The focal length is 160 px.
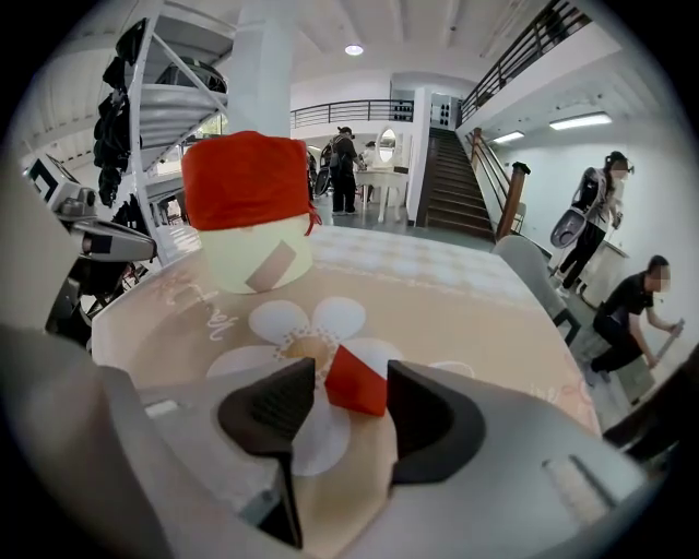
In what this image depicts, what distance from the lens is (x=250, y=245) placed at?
0.176 meters

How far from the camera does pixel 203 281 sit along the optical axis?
0.235m

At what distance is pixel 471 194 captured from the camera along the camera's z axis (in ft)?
8.473

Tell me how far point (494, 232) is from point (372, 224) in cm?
209.3

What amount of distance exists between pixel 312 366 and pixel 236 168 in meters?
0.195

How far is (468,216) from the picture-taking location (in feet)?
7.823

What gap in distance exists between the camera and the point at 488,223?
2.316 metres

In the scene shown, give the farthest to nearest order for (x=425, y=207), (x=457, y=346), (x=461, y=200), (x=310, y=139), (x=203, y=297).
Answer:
1. (x=310, y=139)
2. (x=461, y=200)
3. (x=425, y=207)
4. (x=203, y=297)
5. (x=457, y=346)

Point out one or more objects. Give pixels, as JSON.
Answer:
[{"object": "red block", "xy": [357, 382]}]

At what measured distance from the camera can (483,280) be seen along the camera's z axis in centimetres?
26.5

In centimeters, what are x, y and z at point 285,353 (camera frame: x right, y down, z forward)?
(-6.2, 7.0, 14.4)

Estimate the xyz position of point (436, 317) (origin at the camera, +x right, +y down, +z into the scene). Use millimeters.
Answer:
(105, 47, 188)

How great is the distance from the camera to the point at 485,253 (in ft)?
1.250

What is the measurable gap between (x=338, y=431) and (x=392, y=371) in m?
0.064

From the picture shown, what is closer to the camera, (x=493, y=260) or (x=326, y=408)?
(x=326, y=408)

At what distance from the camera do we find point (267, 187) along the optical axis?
0.514 feet

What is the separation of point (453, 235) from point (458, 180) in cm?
155.5

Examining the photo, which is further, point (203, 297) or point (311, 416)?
point (203, 297)
